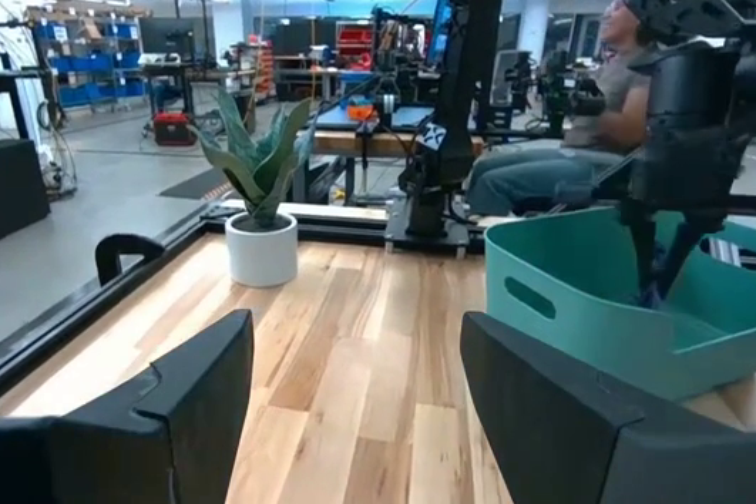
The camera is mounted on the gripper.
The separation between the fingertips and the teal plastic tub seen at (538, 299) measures 343 mm.
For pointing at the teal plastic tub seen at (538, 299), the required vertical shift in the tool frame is down.
